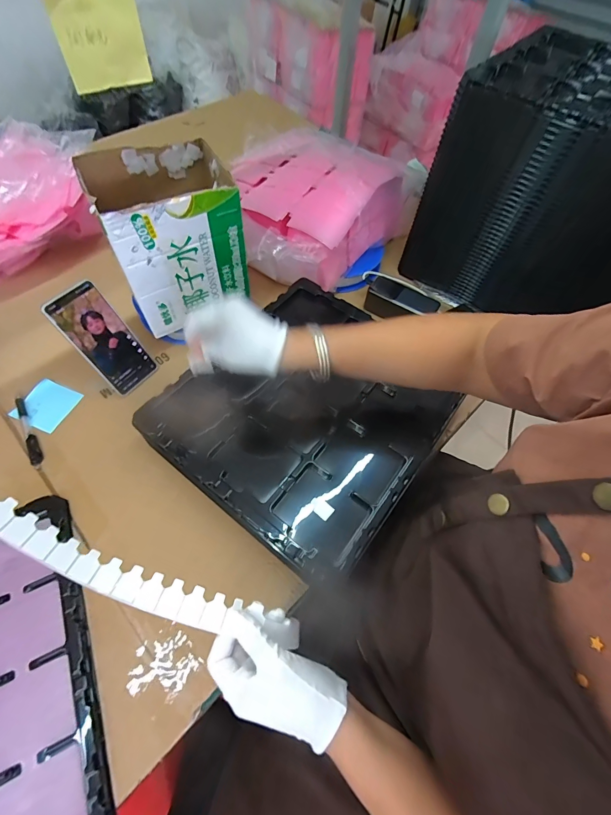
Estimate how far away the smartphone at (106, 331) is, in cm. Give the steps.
Opposite edges: (62, 294), (138, 386)
Physical size parallel to the image plane ≈ 18.3 cm
Apparent size = √((138 − 62)² + (386 − 294)²) = 119 px
Focal length ≈ 360 px
Depth = focal length × physical size / apparent size = 360 × 18.3 / 119 = 55.4 cm
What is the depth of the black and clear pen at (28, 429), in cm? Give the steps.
Opposite edges: (17, 398), (39, 467)
Physical size parallel to the image plane ≈ 10.9 cm
Apparent size = √((39 − 17)² + (467 − 398)²) = 72 px
Depth = focal length × physical size / apparent size = 360 × 10.9 / 72 = 54.5 cm
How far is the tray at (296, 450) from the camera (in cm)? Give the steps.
Opposite edges: (162, 390), (358, 560)
Physical size parallel to the image plane ≈ 38.3 cm
Apparent size = √((358 − 162)² + (560 − 390)²) = 259 px
Depth = focal length × physical size / apparent size = 360 × 38.3 / 259 = 53.2 cm
